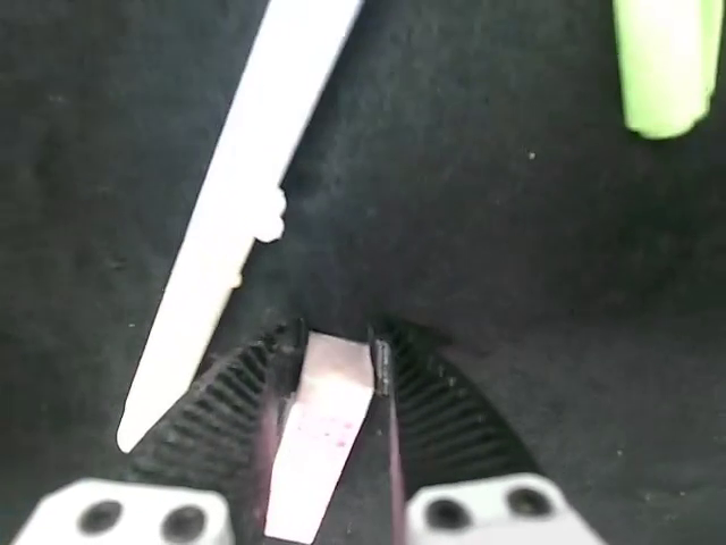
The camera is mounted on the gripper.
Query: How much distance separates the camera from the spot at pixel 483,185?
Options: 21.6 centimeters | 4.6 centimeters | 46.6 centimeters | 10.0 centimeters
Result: 10.0 centimeters
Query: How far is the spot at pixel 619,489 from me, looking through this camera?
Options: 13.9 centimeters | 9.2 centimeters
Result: 13.9 centimeters
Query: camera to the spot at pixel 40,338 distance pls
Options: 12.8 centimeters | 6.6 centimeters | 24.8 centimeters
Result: 12.8 centimeters
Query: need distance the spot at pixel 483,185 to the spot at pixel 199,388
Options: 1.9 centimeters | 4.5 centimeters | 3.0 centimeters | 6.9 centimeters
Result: 6.9 centimeters
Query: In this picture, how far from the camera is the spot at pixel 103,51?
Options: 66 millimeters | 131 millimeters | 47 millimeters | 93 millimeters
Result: 93 millimeters
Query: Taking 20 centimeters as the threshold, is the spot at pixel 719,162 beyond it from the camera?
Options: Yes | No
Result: No
